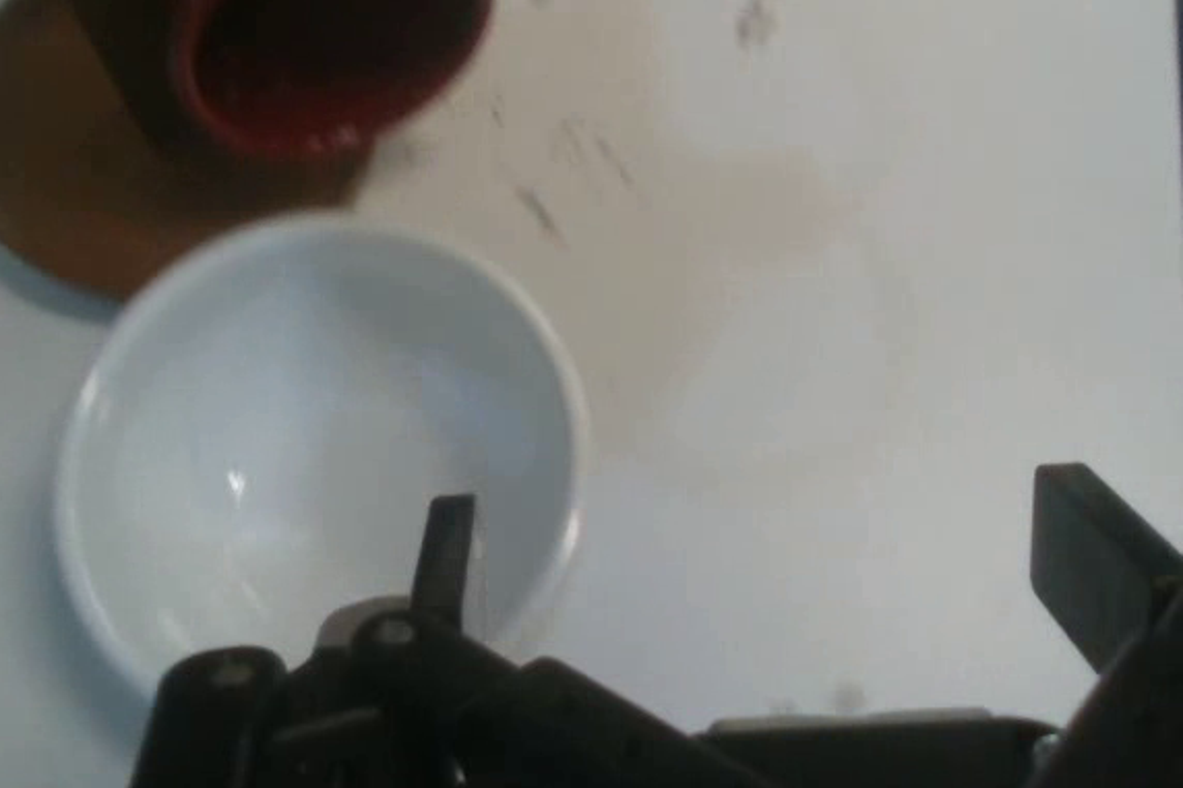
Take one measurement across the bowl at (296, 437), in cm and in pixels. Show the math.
True span ≈ 14.6 cm
Edge pixels: (55, 490), (580, 396)
Span in the image = √((580 - 55)² + (490 - 396)²) = 533 px
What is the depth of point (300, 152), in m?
0.399
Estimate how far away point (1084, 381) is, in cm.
42.0
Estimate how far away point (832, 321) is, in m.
0.428
